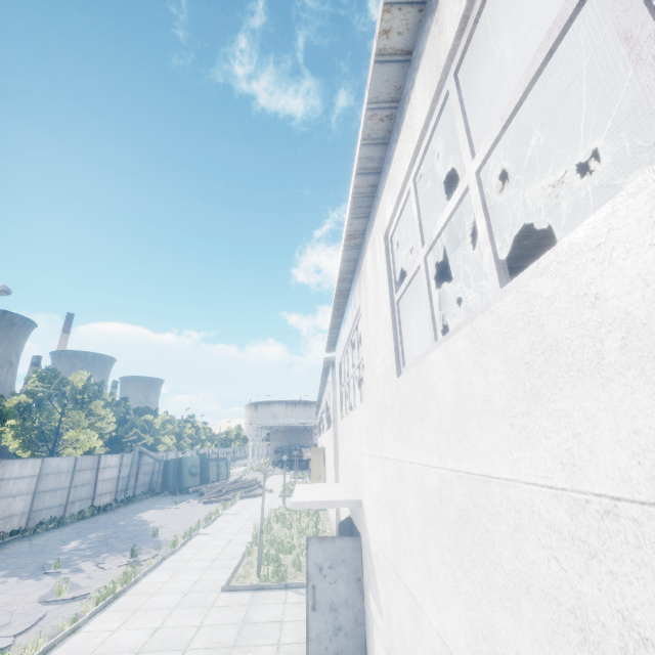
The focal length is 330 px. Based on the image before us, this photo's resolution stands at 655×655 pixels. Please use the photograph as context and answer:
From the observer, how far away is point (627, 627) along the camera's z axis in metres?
1.13

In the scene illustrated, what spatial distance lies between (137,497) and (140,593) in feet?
70.0

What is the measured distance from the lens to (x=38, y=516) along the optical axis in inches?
741

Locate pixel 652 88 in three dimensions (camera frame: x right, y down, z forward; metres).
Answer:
(1.09, -0.80, 1.10)

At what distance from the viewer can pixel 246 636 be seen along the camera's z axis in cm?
760

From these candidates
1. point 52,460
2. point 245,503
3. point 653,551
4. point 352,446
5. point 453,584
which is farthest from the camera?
point 245,503

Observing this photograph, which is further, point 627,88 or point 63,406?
point 63,406

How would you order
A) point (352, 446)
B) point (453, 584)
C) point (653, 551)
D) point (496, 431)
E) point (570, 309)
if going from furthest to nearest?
point (352, 446) > point (453, 584) > point (496, 431) > point (570, 309) > point (653, 551)

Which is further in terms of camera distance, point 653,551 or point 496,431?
point 496,431

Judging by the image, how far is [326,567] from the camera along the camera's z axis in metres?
6.89

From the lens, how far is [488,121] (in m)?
4.32

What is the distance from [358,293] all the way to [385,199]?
2.79 meters

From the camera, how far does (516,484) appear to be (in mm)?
1733

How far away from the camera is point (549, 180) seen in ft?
18.3

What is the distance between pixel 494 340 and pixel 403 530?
2.98m

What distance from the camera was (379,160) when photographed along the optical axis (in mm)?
4703

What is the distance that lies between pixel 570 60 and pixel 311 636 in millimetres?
10091

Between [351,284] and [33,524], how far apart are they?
23.4 metres

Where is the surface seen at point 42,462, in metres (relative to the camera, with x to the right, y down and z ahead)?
(-16.59, 7.83, 19.06)

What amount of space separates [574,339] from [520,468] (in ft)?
2.52

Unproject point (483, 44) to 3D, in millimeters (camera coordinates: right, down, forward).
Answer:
(1637, -2969, 3436)

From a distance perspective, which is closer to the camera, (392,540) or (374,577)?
(392,540)

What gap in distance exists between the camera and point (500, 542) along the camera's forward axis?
1.87 metres
